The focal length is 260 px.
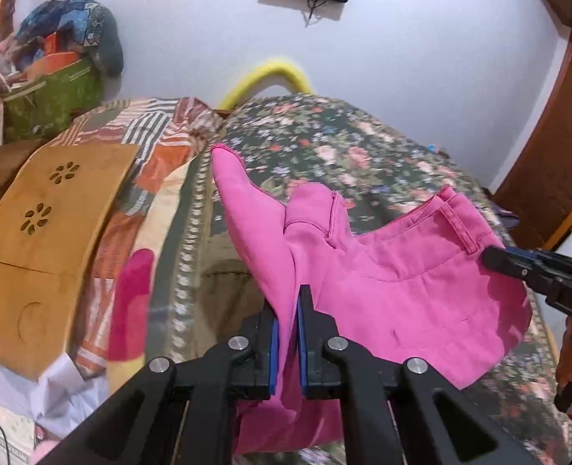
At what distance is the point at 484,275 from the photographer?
6.07 inches

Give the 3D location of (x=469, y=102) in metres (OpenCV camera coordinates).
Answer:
(1.277, -0.903, 1.272)

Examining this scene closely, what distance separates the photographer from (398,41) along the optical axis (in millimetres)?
1016

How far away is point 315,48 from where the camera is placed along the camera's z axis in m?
1.06

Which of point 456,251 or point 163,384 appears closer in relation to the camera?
point 163,384

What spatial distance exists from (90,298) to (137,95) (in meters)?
1.30

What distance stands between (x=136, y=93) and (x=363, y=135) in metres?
1.29

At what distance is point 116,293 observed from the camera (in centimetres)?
24.6

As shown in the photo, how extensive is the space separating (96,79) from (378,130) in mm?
1394

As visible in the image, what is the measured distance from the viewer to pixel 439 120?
1399 mm

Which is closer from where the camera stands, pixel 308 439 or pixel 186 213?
pixel 308 439

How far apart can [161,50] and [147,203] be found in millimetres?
1041

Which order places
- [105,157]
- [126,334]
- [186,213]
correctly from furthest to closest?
[105,157], [186,213], [126,334]

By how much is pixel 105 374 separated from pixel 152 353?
12.9 cm

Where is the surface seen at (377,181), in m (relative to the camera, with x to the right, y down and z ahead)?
(0.175, -0.098, 0.465)

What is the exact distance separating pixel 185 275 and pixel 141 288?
2.20 inches

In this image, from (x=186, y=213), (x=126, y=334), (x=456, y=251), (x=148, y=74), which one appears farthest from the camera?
(x=148, y=74)

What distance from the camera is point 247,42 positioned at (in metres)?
1.01

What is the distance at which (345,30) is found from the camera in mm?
988

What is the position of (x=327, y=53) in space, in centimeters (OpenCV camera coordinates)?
(21.7, -93.3, 108.9)

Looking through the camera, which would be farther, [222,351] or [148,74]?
[148,74]

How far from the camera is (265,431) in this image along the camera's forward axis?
8.2cm

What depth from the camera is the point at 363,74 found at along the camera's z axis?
46.49 inches
